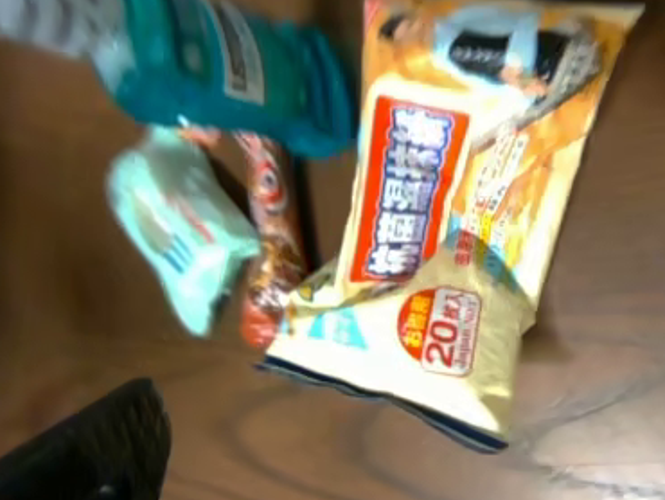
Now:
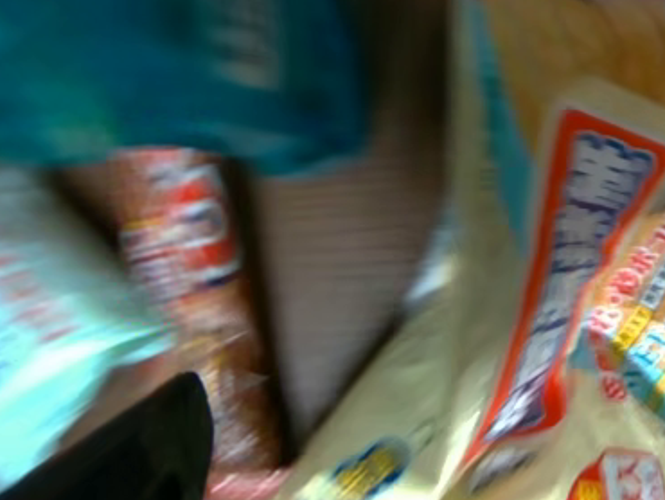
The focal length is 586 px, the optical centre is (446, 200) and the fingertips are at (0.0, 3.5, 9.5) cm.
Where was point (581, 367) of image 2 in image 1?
[445, 247]
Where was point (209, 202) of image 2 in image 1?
[273, 171]
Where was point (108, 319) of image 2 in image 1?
[231, 233]
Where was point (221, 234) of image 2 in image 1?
[275, 187]
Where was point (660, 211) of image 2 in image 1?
[479, 151]
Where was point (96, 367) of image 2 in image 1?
[228, 259]
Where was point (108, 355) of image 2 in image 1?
[233, 253]
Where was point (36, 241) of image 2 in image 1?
[204, 196]
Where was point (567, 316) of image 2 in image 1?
[417, 209]
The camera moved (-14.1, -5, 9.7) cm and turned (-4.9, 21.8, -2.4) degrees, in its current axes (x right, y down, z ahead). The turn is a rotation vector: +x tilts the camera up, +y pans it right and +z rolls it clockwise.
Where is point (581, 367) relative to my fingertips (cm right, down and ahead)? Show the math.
In image 1: (445, 247)
Lens distortion: small
Corrected for the turn = (445, 247) rotated by (4.9, -21.8, 2.4) degrees = (210, 193)
Disparity in x = 210 - 581 = -371 px
Pixels from centre = 210 - 446 = -236 px
Depth = (focal length · move right - pixels from centre · move ahead) / disparity = (586 · (-14.1) - (-236) · 9.7) / (-371) = (-8262.6 - (-2289.2)) / (-371) = -5973.4 / (-371) = 16.1 cm
Right of the camera = (x - centre x) · depth / focal length = (581 - 446) · 16.1 / 586 = 3.7 cm
Down from the camera = (y - centre y) · depth / focal length = (367 - 200) · 16.1 / 586 = 4.6 cm
From the fingertips = (right, down, depth) - fingertips = (3.7, 4.6, 16.1) - (0.0, 3.5, 9.5) = (3.7, 1.1, 6.6) cm
Between the fingers? no
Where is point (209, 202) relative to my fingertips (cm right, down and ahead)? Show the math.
In image 1: (273, 171)
Lens distortion: small
Corrected for the turn = (273, 171) rotated by (4.9, -21.8, 2.4) degrees = (-16, 93)
Disparity in x = -16 - 209 = -225 px
Pixels from centre = -16 - 446 = -462 px
Depth = (focal length · move right - pixels from centre · move ahead) / disparity = (586 · (-14.1) - (-462) · 9.7) / (-225) = (-8262.6 - (-4481.4)) / (-225) = -3781.2 / (-225) = 16.8 cm
Right of the camera = (x - centre x) · depth / focal length = (209 - 446) · 16.8 / 586 = -6.8 cm
Down from the camera = (y - centre y) · depth / focal length = (202 - 200) · 16.8 / 586 = 0.1 cm
From the fingertips = (right, down, depth) - fingertips = (-6.8, 0.1, 16.8) - (0.0, 3.5, 9.5) = (-6.8, -3.4, 7.3) cm
Between the fingers? no
